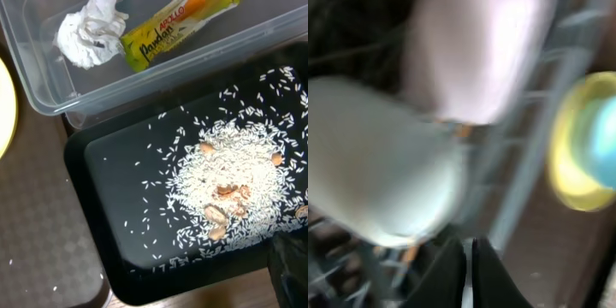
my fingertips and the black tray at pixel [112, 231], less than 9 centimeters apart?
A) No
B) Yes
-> A)
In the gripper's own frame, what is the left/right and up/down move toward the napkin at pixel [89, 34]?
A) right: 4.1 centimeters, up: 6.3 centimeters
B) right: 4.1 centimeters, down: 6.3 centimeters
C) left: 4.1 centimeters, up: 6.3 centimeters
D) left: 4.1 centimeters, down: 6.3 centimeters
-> C)
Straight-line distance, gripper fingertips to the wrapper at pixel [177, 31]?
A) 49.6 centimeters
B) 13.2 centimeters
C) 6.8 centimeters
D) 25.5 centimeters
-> D)
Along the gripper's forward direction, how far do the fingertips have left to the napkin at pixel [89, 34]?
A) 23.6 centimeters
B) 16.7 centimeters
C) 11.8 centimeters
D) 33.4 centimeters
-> A)
